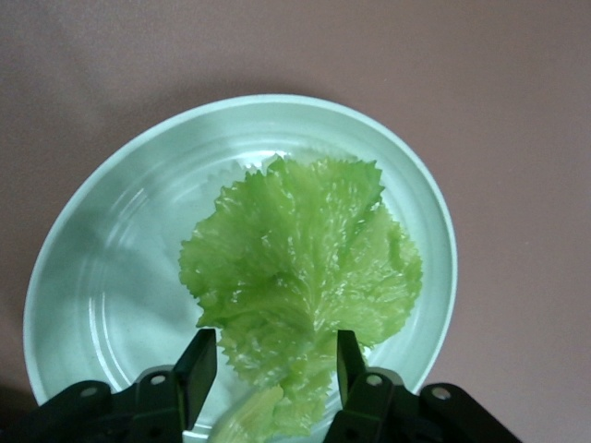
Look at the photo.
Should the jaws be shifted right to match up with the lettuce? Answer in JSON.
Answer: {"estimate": true}
